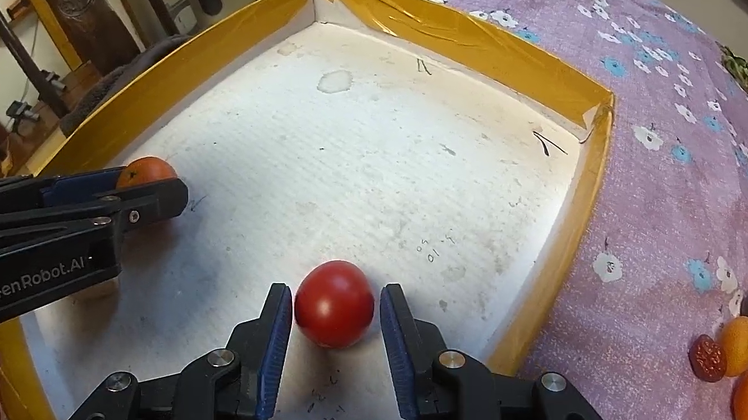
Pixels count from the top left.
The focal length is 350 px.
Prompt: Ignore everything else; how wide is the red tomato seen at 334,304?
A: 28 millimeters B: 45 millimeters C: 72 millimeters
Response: A: 28 millimeters

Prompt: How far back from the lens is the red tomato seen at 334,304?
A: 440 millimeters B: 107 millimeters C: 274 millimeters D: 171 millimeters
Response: B: 107 millimeters

